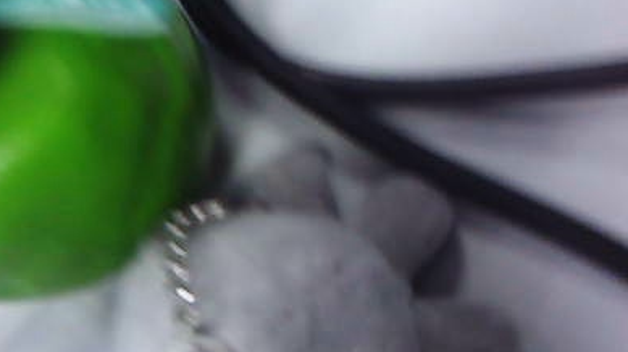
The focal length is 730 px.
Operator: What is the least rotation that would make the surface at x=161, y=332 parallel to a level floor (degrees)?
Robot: roughly 26 degrees
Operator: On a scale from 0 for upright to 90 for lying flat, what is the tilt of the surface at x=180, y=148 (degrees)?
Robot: roughly 2 degrees
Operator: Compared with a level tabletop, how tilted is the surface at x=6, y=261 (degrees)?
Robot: roughly 71 degrees
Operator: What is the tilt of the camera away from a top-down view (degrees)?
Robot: roughly 22 degrees
